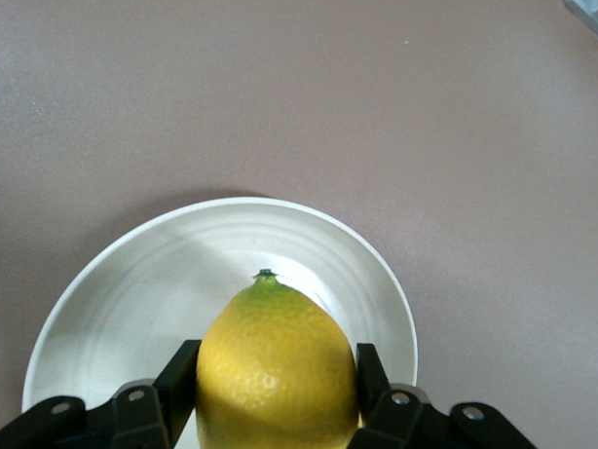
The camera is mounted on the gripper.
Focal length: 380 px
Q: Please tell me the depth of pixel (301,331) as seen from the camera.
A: about 5.1 in
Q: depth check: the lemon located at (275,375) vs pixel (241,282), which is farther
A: pixel (241,282)
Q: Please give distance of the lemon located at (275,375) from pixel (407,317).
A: about 4.6 in
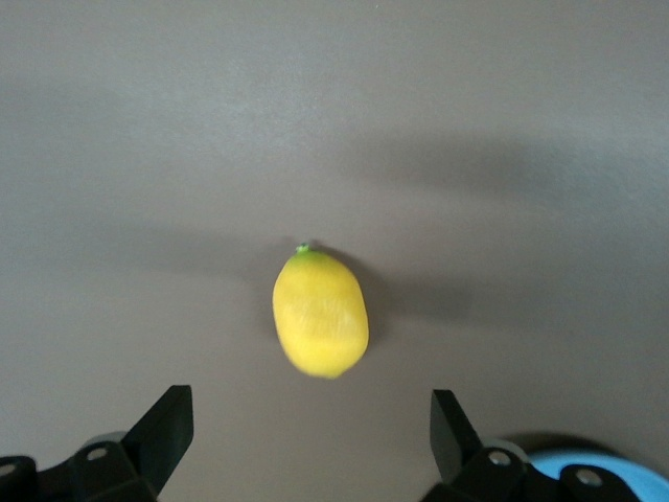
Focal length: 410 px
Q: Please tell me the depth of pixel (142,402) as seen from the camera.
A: about 13.8 in
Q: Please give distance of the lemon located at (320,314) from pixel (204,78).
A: about 6.9 in
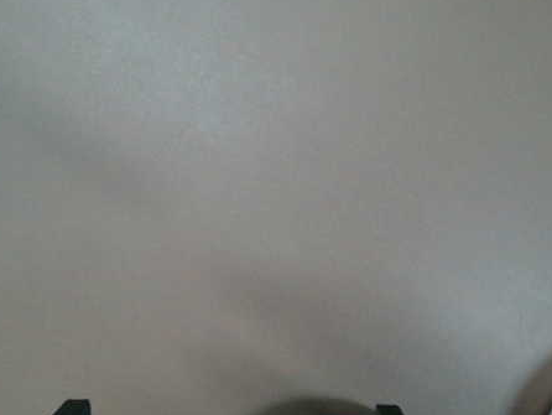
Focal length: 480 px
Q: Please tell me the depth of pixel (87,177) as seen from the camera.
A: about 14.8 in
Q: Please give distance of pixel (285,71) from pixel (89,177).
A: about 6.8 in
